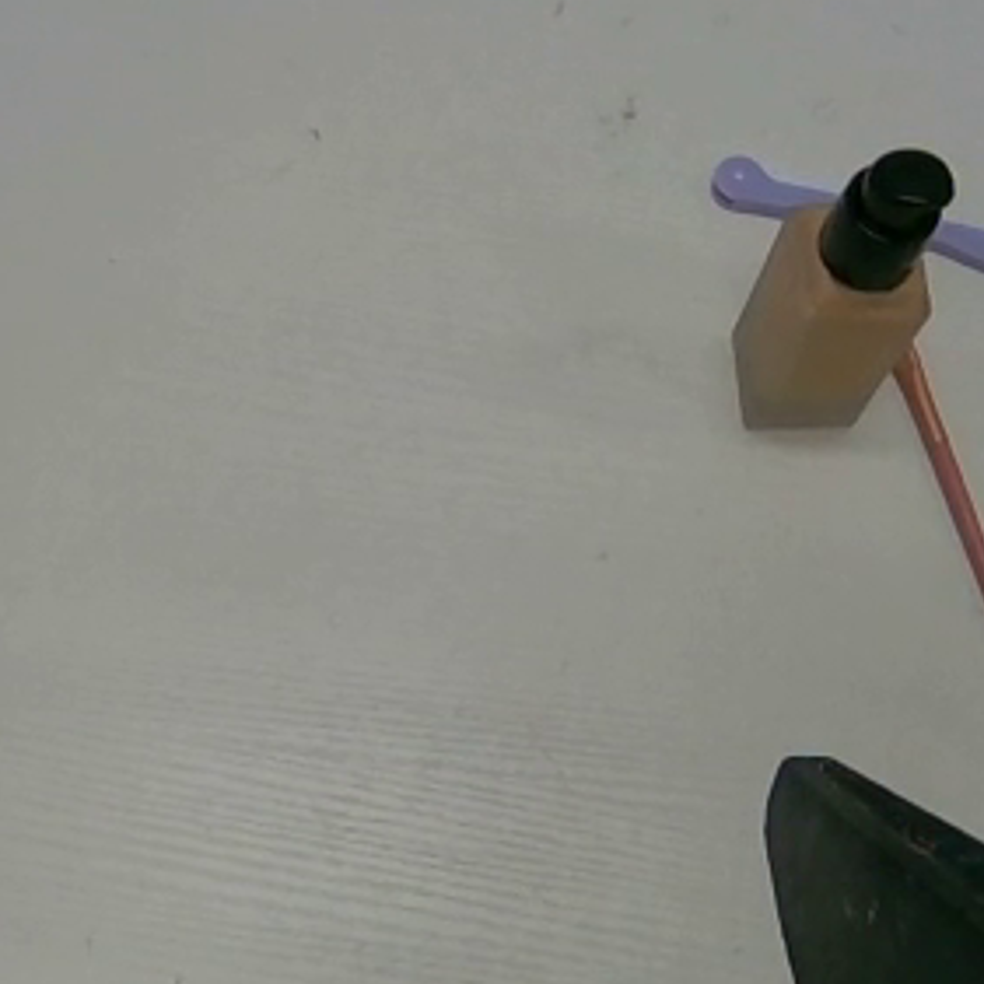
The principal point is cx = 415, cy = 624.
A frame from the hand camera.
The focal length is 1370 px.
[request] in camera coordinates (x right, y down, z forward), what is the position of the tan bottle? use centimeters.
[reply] (9.9, -7.6, 31.9)
